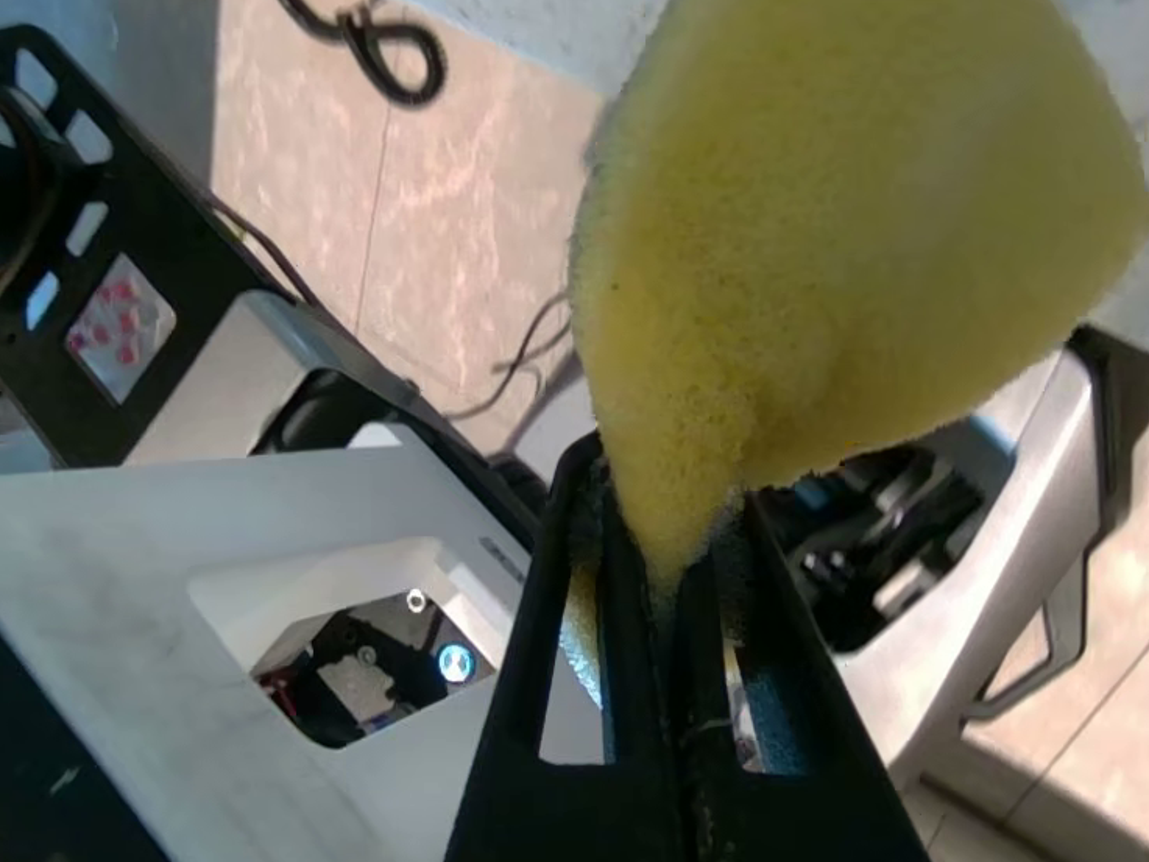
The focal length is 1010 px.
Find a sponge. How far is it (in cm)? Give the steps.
Position in the image: (842, 225)
Edge pixels: (575, 346), (1071, 24)
Size in the image = √((1071 − 575)² + (346 − 24)²) = 591 px
Real size ≈ 6.2 cm
Depth = focal length × real size ÷ size in the image = 1010 × 6.2 ÷ 591 = 10.6 cm
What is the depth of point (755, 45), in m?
0.097
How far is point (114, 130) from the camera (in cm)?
49.3
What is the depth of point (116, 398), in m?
0.500
